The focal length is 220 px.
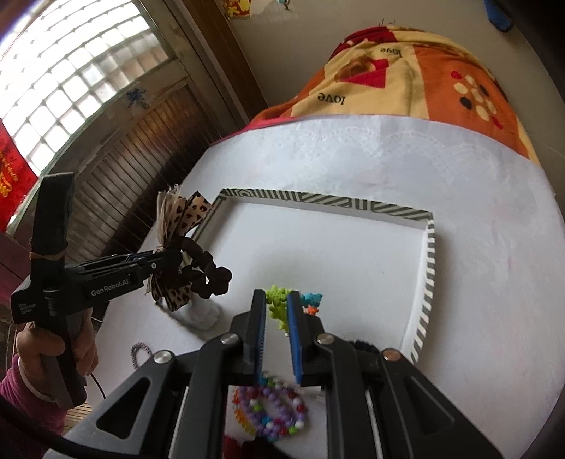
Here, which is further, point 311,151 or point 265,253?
point 311,151

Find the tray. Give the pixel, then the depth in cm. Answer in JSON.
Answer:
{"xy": [427, 261], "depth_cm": 19.5}

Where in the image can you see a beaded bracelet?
[284,421]

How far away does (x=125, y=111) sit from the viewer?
1.221 feet

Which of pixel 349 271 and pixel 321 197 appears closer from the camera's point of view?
pixel 349 271

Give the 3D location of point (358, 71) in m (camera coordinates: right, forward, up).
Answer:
(0.183, 0.329, 0.365)

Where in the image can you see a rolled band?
(203, 313)

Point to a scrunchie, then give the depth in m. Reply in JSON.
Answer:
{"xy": [205, 279], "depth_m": 0.223}

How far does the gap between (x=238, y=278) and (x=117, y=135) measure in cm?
46.7

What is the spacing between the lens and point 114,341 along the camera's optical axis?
315 millimetres

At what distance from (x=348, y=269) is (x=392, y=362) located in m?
0.193

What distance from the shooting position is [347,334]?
209 millimetres

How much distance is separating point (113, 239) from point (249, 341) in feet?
1.854

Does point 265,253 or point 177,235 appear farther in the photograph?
point 265,253

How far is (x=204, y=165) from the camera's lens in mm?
490

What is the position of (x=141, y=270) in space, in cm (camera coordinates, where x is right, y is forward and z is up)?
(-11.1, 15.7, -2.5)

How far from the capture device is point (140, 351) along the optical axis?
0.285 m

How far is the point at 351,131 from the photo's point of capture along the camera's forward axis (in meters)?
0.305

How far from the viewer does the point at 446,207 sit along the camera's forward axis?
22.5 centimetres

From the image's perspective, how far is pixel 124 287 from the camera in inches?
5.06

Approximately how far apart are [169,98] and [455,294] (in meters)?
0.748

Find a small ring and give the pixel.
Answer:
(140, 353)
